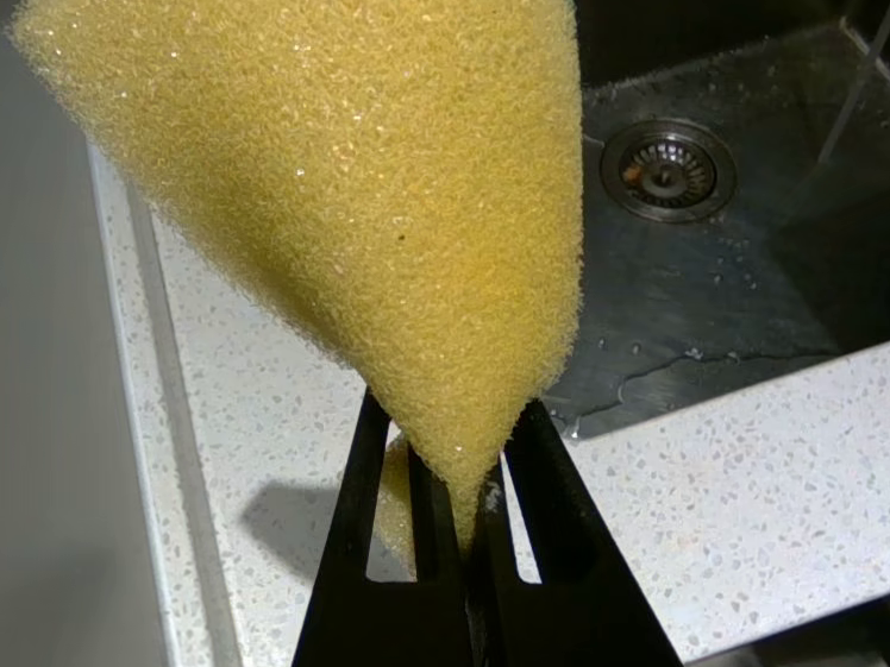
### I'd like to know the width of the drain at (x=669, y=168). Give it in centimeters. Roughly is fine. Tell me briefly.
Probably around 12 cm.

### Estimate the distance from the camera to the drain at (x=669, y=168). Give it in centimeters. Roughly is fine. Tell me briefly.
70 cm from the camera.

